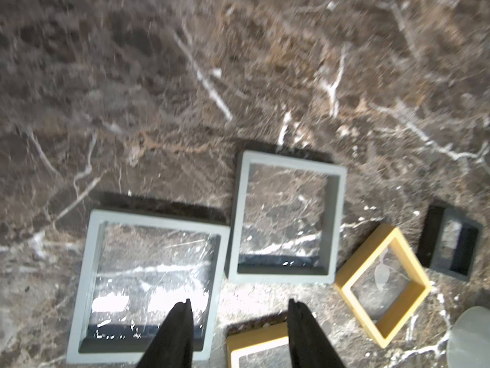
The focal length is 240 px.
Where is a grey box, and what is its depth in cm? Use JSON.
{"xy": [241, 272], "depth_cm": 22.1}
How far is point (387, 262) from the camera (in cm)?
28.3
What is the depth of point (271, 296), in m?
0.244
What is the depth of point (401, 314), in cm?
27.0
